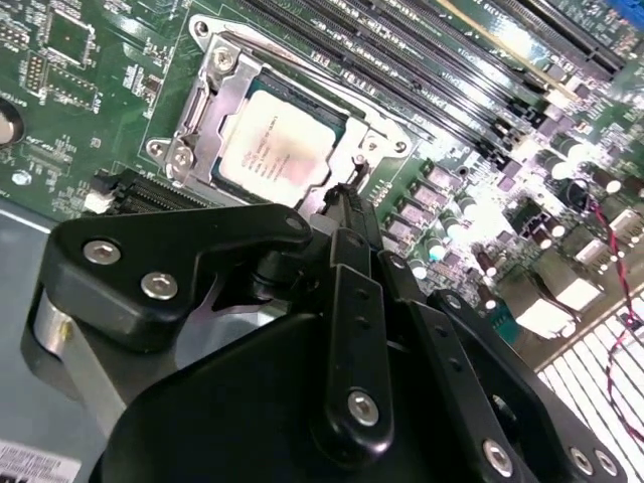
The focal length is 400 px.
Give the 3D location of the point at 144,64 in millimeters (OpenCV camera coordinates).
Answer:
(-73, -71, 163)

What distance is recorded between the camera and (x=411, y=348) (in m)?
0.094

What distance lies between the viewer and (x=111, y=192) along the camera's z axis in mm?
177

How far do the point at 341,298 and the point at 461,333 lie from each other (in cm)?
4.4

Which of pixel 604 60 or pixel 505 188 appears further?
pixel 505 188

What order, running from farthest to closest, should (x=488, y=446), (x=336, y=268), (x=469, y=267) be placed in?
1. (x=469, y=267)
2. (x=336, y=268)
3. (x=488, y=446)

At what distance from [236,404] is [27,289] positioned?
154 millimetres

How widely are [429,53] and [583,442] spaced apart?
0.137 meters

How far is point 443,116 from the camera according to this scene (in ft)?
0.556

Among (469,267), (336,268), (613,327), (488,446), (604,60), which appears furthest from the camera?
(469,267)

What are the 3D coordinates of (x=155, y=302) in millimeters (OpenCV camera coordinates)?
(-29, 11, 70)

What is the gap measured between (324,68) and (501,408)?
0.134 m

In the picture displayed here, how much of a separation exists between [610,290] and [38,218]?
28.0 centimetres

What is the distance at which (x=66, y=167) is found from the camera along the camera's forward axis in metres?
0.187

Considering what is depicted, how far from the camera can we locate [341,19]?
0.492ft

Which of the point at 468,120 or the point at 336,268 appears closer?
the point at 336,268

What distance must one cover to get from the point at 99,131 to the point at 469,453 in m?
0.187

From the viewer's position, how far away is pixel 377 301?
9.6 centimetres

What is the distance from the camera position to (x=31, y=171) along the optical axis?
0.189 m

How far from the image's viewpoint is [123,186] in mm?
179

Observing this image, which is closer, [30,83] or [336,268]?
[336,268]

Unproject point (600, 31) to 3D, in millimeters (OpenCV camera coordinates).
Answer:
(108, -80, 153)

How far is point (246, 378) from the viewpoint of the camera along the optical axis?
6.9 cm
